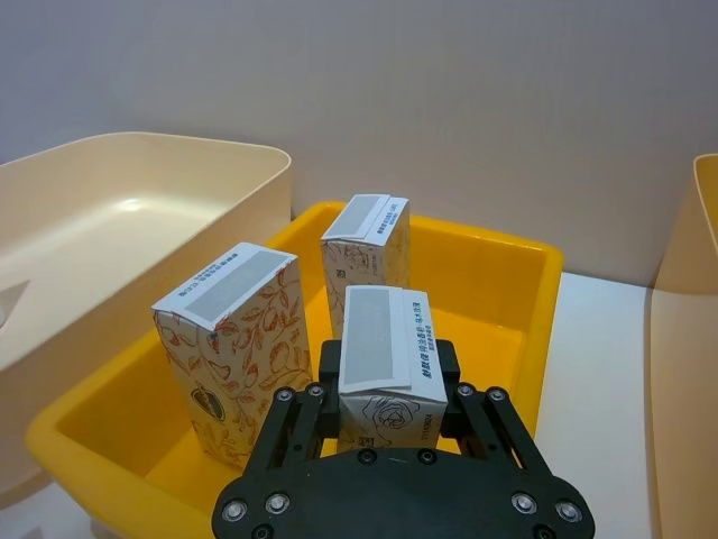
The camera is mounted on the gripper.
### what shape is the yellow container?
it's roughly rectangular with rounded corners.

### Check which of the spot at column 366, row 457 and the spot at column 276, row 283 is farther from the camera.
That would be the spot at column 276, row 283.

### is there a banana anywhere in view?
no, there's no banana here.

### How distant is the spot at column 80, row 316 from the spot at column 276, row 283? Roughly is fine.
roughly 10 cm

### What's the depth of the small white carton at column 384, row 357 in this frame? Roughly is fine.
Somewhere near 15 cm.

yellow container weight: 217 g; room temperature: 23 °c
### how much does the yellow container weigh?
the yellow container weighs 217 g.

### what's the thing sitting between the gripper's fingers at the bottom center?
a small patterned cardboard box

